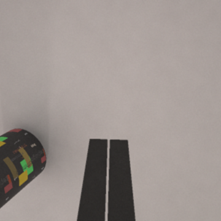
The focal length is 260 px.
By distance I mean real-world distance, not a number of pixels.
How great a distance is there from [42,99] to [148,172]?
14.3 centimetres

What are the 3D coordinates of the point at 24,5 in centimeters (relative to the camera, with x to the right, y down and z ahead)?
(-8.8, -10.8, 27.2)

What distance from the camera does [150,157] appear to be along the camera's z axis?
274mm

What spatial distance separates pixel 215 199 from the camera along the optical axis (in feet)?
0.86

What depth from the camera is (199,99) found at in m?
0.24

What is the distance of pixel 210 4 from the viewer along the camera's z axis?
0.21m

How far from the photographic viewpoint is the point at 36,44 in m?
0.28

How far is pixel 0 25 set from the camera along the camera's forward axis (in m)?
0.29

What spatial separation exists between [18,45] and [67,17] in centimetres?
6.9

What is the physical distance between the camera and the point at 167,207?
28.5 centimetres

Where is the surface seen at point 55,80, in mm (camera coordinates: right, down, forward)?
(-60, -33, 286)

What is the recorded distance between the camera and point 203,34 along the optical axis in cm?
21.9

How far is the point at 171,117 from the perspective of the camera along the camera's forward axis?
0.25m

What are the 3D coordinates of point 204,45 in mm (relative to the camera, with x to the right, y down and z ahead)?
(79, -55, 222)
